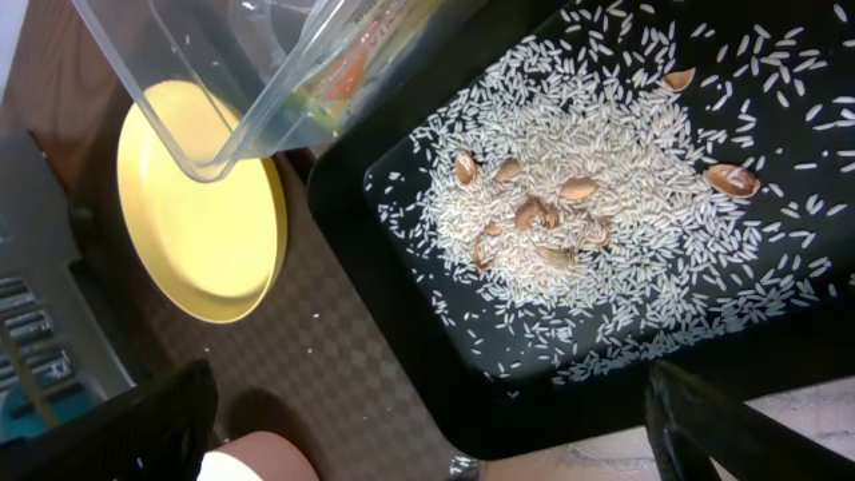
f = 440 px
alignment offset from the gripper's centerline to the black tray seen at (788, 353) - 5.9 inches to the right, then 1.7 inches down
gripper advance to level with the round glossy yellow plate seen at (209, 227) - 9.9 inches
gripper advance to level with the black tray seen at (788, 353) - 2.7 inches
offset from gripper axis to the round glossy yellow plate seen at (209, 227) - 6.9 inches to the left, then 2.6 inches down
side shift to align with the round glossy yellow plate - 6.9 inches to the left
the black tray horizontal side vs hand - right
